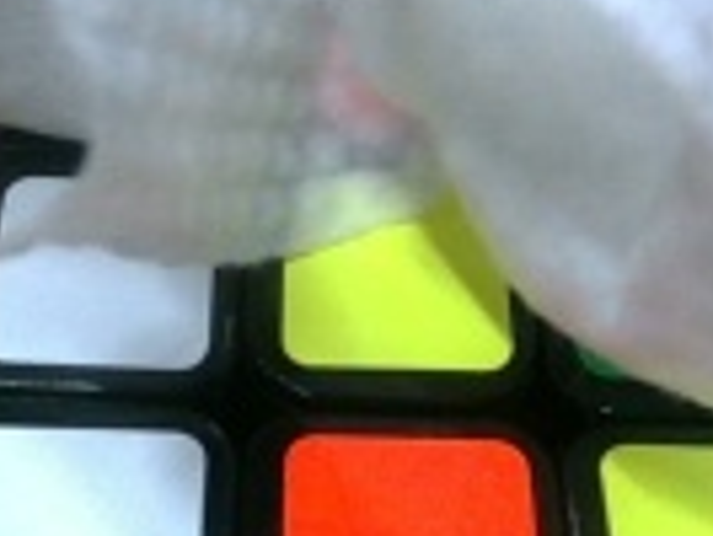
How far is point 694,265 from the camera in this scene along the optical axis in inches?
2.73

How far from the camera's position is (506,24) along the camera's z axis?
0.06 meters

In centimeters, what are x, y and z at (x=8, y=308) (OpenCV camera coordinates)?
(-2.4, 0.3, 7.7)

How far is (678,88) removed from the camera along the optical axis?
63 millimetres

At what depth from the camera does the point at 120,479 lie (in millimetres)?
72

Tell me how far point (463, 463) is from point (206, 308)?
0.02 metres

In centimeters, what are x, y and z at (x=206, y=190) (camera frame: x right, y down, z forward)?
(-0.9, -0.5, 7.0)

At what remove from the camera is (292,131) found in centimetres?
7.3

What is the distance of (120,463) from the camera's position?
0.07 metres

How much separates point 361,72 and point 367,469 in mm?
25

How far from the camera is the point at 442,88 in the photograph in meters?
0.07

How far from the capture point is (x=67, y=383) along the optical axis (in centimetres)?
7.5

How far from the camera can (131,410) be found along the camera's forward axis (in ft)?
0.24

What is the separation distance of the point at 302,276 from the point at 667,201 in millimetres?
25

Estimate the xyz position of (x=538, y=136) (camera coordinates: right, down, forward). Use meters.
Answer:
(0.010, -0.007, 0.067)

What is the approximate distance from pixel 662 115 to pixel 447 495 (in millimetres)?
26
